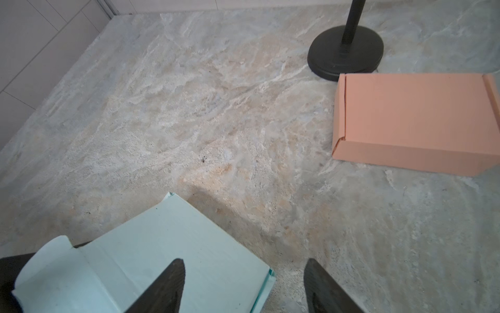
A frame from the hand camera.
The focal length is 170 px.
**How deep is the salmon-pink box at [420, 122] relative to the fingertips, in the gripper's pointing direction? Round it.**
13 centimeters ahead.

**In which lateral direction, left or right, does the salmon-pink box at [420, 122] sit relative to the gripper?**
Right.

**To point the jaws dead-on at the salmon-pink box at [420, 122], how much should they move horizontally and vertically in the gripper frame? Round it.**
You'd move 20 centimeters right and 4 centimeters up.

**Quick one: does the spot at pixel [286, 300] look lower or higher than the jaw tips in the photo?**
The spot at pixel [286, 300] is lower in the photo.

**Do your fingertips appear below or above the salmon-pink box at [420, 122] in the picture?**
In the picture, the fingertips are below the salmon-pink box at [420, 122].

